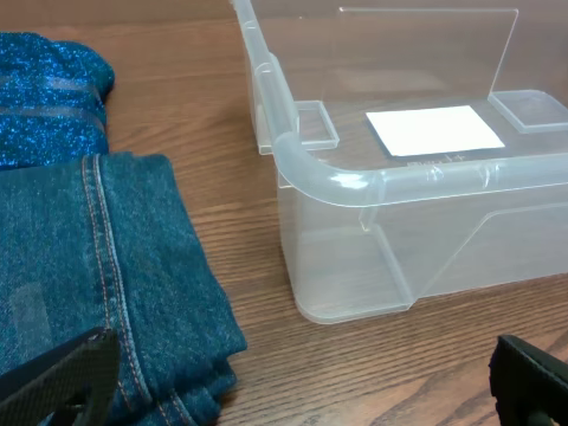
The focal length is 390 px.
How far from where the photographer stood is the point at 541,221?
19.7 cm

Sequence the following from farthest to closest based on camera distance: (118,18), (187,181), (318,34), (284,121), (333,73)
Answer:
(118,18), (333,73), (318,34), (187,181), (284,121)

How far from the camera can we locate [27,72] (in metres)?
0.346

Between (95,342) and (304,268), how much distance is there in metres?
0.120

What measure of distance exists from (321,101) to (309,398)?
0.300 m

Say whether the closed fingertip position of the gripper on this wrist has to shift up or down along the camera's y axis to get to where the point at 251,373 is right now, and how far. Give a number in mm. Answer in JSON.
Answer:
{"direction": "down", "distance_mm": 56}

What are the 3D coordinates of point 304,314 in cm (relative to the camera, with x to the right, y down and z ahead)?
(1.3, 6.3, 24.0)

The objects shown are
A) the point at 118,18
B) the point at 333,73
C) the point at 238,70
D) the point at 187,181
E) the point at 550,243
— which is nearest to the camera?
the point at 550,243

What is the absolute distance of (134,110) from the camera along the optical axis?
391mm

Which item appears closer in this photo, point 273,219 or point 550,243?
point 550,243

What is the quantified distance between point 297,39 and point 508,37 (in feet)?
0.737

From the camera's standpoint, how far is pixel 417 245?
0.628 ft

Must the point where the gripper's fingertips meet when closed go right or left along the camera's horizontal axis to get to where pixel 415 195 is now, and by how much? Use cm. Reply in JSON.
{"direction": "right", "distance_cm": 4.4}

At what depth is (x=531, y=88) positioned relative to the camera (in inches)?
17.47

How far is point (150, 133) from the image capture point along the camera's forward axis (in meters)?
0.365

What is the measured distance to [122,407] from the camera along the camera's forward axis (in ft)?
0.533

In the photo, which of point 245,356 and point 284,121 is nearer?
point 284,121

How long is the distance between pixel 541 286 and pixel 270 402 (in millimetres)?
204

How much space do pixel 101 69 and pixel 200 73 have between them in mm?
104

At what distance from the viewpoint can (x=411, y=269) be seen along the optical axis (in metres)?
0.208

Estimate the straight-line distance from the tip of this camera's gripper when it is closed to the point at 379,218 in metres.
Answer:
0.090

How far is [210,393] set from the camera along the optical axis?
18.5 centimetres

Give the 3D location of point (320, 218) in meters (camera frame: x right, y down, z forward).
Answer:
(0.016, 0.002, 0.164)

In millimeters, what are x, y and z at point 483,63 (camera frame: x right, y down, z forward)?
(218, -163, 407)

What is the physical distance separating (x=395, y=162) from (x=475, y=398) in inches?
8.01

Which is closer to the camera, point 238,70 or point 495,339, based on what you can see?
point 495,339

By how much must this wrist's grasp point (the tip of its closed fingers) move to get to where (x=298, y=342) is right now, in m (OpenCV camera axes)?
(0.005, 0.043, 0.134)
